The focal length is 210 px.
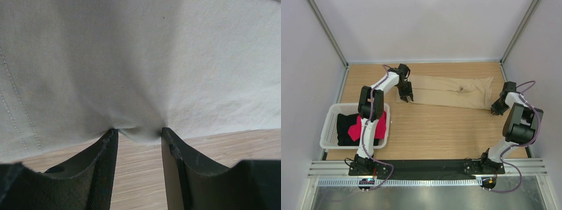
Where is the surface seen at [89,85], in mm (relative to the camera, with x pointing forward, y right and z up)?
(117, -29, 11)

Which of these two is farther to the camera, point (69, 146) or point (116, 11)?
point (69, 146)

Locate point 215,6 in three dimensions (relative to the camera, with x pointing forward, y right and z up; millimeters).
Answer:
(103, 38, 50)

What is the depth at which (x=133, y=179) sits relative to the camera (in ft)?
0.723

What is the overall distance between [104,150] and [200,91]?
8.2cm

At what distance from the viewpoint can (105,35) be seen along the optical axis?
0.099 m

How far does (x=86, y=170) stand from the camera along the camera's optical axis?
0.069m

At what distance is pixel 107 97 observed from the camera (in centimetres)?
12.6

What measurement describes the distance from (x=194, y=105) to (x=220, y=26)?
0.193 ft

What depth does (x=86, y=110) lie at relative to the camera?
0.128m

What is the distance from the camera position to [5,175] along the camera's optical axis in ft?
0.108

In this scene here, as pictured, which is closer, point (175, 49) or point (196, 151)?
point (196, 151)

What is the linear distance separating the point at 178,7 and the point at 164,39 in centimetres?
1.7

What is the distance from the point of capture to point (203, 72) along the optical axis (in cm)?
13.2

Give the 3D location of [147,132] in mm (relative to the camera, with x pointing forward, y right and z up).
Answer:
(160, 6, -21)

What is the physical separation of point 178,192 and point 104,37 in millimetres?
77

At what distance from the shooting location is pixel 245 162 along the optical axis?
0.035 meters

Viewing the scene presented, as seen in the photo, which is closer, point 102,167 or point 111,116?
point 102,167

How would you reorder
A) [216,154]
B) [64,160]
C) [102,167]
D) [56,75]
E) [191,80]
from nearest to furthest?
[102,167]
[56,75]
[191,80]
[64,160]
[216,154]

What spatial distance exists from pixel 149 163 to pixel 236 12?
5.90 inches

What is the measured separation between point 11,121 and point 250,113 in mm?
181

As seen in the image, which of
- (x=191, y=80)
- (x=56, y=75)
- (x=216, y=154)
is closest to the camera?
(x=56, y=75)

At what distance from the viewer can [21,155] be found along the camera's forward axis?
0.139m
